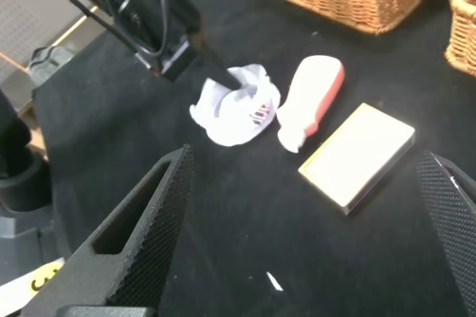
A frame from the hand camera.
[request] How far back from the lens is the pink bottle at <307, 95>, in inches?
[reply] 12.9
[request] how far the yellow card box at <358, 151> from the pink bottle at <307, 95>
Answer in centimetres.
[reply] 8.8
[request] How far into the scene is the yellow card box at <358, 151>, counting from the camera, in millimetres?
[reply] 284
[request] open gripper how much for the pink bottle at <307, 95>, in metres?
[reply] 0.049
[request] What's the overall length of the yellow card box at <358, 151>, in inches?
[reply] 3.8
